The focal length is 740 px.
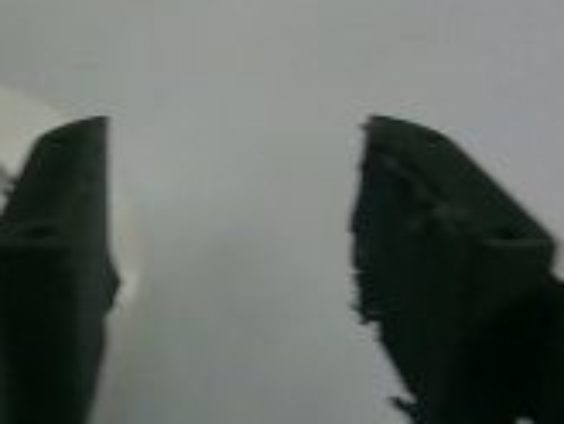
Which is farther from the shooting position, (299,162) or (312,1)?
(312,1)

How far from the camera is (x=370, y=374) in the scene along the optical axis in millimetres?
195

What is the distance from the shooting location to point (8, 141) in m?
0.18

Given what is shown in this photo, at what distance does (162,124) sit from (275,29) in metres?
0.07

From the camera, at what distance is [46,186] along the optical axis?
8.4 centimetres

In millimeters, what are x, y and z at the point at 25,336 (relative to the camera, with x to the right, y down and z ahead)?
(-27, 13, 75)

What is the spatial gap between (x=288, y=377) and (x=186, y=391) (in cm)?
2.6

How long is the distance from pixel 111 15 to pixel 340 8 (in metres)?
0.09

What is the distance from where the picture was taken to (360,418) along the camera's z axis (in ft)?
0.61

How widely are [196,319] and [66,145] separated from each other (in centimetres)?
10.5

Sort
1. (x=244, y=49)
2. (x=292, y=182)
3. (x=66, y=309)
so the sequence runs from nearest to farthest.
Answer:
(x=66, y=309)
(x=292, y=182)
(x=244, y=49)

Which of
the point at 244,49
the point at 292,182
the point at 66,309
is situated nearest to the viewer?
the point at 66,309

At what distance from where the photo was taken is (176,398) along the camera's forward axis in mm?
179

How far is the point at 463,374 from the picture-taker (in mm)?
83

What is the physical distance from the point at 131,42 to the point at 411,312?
18.6 centimetres

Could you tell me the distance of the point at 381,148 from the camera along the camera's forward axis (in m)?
0.10

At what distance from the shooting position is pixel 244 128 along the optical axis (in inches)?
9.32

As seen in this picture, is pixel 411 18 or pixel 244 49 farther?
pixel 411 18

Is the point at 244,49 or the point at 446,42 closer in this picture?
the point at 244,49

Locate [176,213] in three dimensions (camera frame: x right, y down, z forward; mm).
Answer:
(-31, 0, 211)

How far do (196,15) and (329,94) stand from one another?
5.8 centimetres

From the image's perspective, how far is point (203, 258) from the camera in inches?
8.05

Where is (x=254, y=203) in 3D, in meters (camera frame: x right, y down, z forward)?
(-0.009, -0.003, 0.219)
